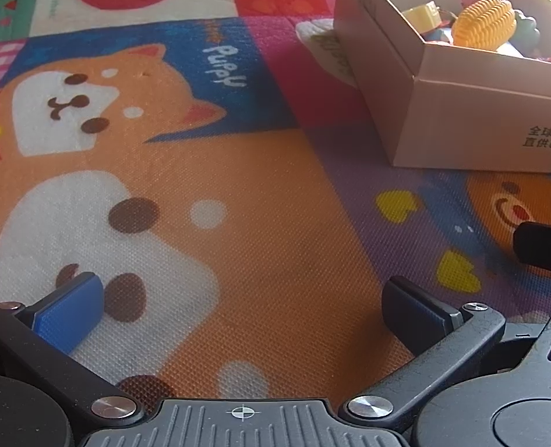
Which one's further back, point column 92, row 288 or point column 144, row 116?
Point column 144, row 116
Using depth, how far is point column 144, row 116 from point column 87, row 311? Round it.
Approximately 14 cm
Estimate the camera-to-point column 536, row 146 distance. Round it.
Approximately 21 cm
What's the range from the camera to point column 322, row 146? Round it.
Approximately 23 cm
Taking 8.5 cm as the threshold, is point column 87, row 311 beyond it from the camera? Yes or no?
Yes
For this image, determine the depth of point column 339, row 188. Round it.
Approximately 21 cm
